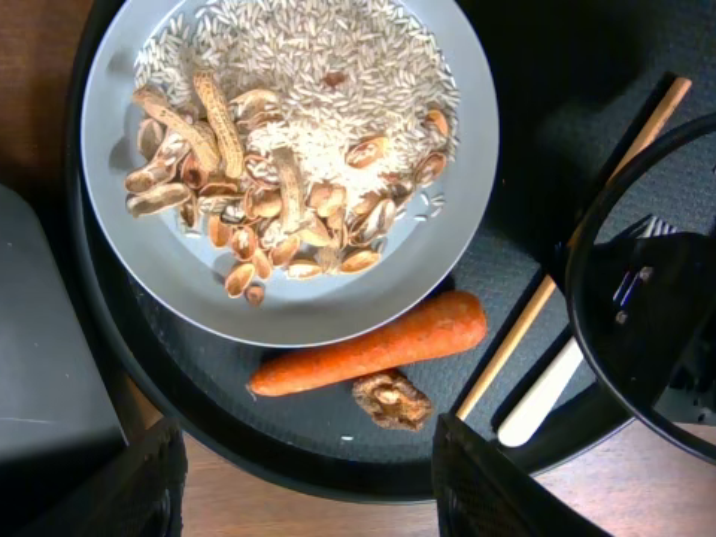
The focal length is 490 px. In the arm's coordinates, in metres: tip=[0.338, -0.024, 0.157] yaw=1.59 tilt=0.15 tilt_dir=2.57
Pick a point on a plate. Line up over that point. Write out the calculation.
Plate: pixel (319, 311)
Going straight down, the gripper lands at: (285, 237)
Offset right in the image ≈ 0.018 m
Offset up in the image ≈ -0.042 m
Image right, in the arm's axes = (cos(yaw), sin(yaw)) = (cos(1.59), sin(1.59)) = (-0.019, 1.000)
Image up, in the arm's axes = (-sin(yaw), cos(yaw)) = (-1.000, -0.019)
Move = offset right × image right + offset up × image up = 0.018 × (-0.019, 1.000) + (-0.042) × (-1.000, -0.019) = (0.042, 0.019) m
Goal = tip + move = (0.338, -0.024) + (0.042, 0.019) = (0.380, -0.005) m
Length of the move = √(0.042² + 0.019²) = 0.046 m
Lined up to begin with (within 0.02 m)? 0.046 ≥ 0.02, so no
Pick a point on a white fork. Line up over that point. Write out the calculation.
White fork: pixel (525, 418)
Going straight down, the gripper lands at: (285, 237)
Offset right in the image ≈ 0.150 m
Offset up in the image ≈ -0.122 m
Image right, in the arm's axes = (cos(yaw), sin(yaw)) = (cos(1.59), sin(1.59)) = (-0.019, 1.000)
Image up, in the arm's axes = (-sin(yaw), cos(yaw)) = (-1.000, -0.019)
Move = offset right × image right + offset up × image up = 0.150 × (-0.019, 1.000) + (-0.122) × (-1.000, -0.019) = (0.119, 0.152) m
Goal = tip + move = (0.338, -0.024) + (0.119, 0.152) = (0.457, 0.128) m
Length of the move = √(0.119² + 0.152²) = 0.193 m
Lined up to begin with (within 0.02 m)? 0.193 ≥ 0.02, so no
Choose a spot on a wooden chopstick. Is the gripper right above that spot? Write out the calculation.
Wooden chopstick: pixel (680, 84)
Going straight down, the gripper lands at: (285, 237)
Offset right in the image ≈ 0.199 m
Offset up in the image ≈ 0.075 m
Image right, in the arm's axes = (cos(yaw), sin(yaw)) = (cos(1.59), sin(1.59)) = (-0.019, 1.000)
Image up, in the arm's axes = (-sin(yaw), cos(yaw)) = (-1.000, -0.019)
Move = offset right × image right + offset up × image up = 0.199 × (-0.019, 1.000) + 0.075 × (-1.000, -0.019) = (-0.079, 0.198) m
Goal = tip + move = (0.338, -0.024) + (-0.079, 0.198) = (0.259, 0.174) m
Length of the move = √((-0.079)² + 0.198²) = 0.213 m
Lined up (within 0.02 m)? 0.213 ≥ 0.02, so no
